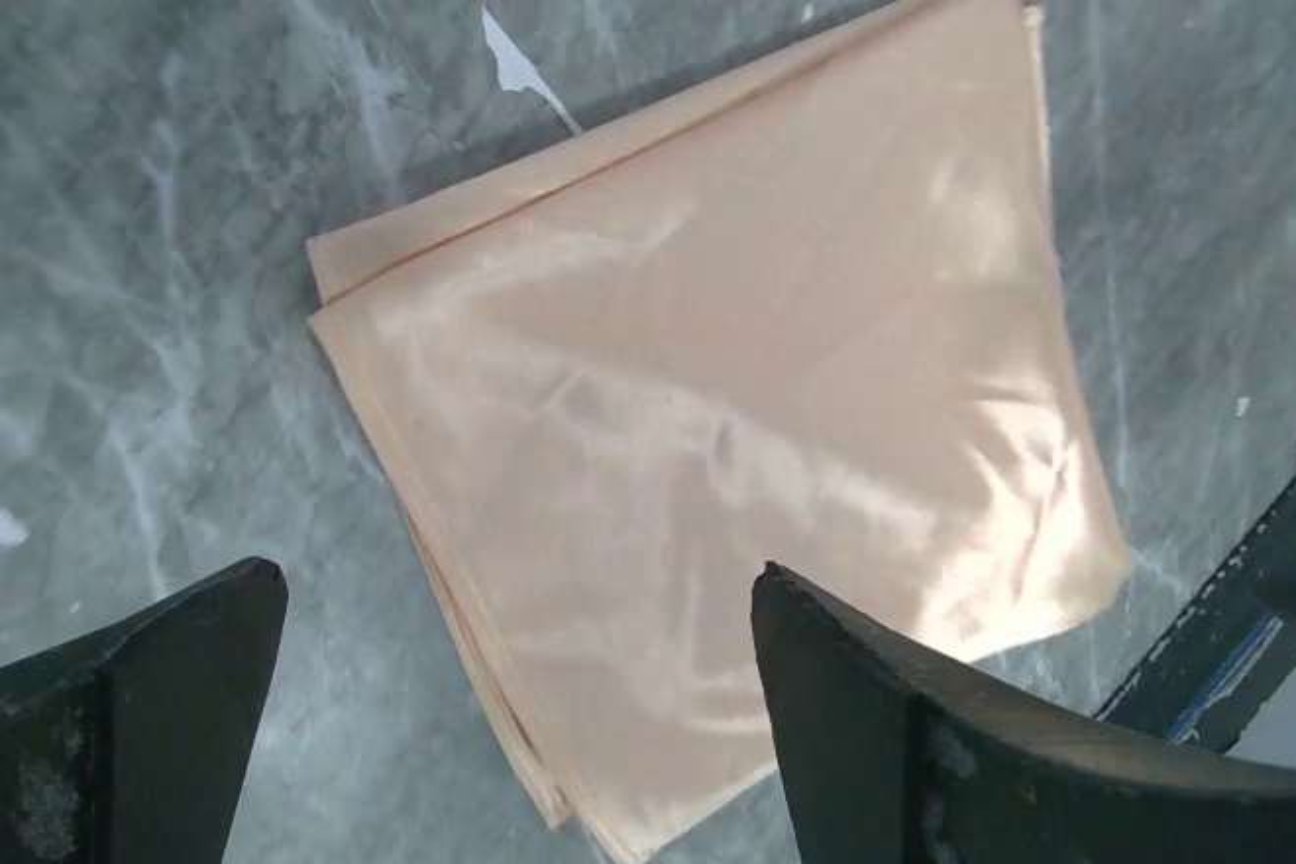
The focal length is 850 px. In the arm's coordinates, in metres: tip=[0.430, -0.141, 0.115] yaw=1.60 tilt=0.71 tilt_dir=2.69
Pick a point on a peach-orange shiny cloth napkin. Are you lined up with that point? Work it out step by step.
Peach-orange shiny cloth napkin: at (698, 344)
Spot straight below the gripper: (391, 446)
Offset right in the image ~ 0.100 m
Offset up in the image ~ 0.026 m
Image right, in the arm's axes = (cos(yaw), sin(yaw)) = (cos(1.60), sin(1.60)) = (-0.029, 1.000)
Image up, in the arm's axes = (-sin(yaw), cos(yaw)) = (-1.000, -0.029)
Move = offset right * image right + offset up * image up = 0.100 * (-0.029, 1.000) + 0.026 * (-1.000, -0.029) = (-0.029, 0.099) m
Target = tip + move = (0.430, -0.141) + (-0.029, 0.099) = (0.401, -0.042) m
Length of the move = sqrt((-0.029)**2 + 0.099**2) = 0.103 m
Lined up (within 0.02 m)? 0.103 >= 0.02, so no
